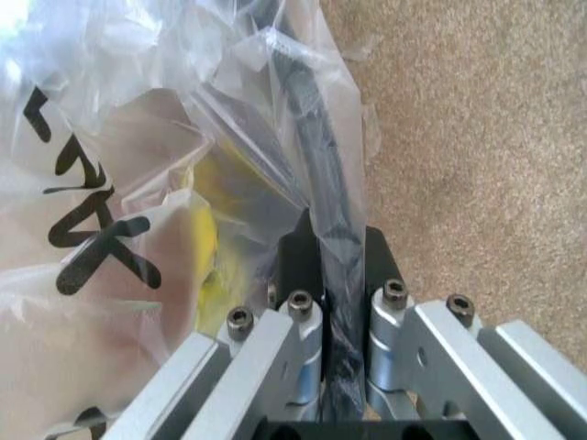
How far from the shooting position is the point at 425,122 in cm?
33.2

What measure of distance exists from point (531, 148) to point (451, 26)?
0.130 metres

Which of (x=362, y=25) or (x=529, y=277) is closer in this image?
(x=529, y=277)

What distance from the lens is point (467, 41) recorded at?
0.325 m

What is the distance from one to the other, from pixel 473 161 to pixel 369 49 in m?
0.152

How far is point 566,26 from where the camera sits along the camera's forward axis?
0.301 metres

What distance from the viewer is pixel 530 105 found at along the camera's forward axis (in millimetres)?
304

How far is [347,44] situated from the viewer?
0.363 m

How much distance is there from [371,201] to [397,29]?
155 millimetres

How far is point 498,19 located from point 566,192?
15.2 centimetres

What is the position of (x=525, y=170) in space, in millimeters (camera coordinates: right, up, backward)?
(243, 38, -301)

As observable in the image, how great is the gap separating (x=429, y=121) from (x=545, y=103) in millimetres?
110

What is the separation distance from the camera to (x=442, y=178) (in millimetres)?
322

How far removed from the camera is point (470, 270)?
0.307 meters

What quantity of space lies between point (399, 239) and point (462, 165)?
8.9cm

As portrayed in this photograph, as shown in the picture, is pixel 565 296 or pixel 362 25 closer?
pixel 565 296

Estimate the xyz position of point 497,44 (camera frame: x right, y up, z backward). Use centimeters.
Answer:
(22.6, 14.2, -31.7)

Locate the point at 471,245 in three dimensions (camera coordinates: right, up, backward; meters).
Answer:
(0.192, -0.020, -0.308)

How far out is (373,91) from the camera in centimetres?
35.0

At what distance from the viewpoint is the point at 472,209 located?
31.1 cm
